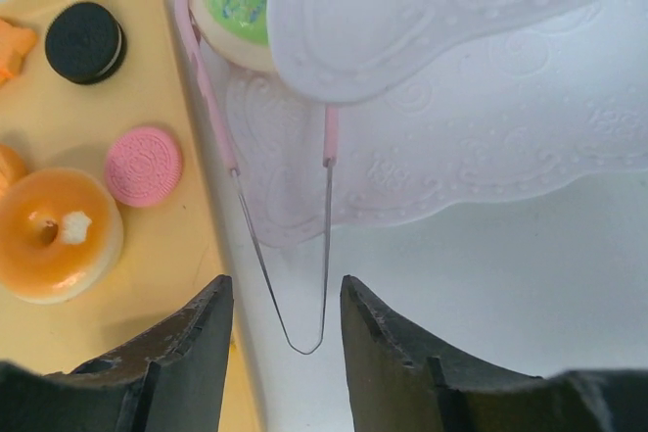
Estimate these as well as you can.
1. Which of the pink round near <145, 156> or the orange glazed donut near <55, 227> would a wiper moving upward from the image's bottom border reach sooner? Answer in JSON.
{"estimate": "the orange glazed donut"}
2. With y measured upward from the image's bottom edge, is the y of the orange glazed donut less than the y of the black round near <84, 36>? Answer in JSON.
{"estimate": "yes"}
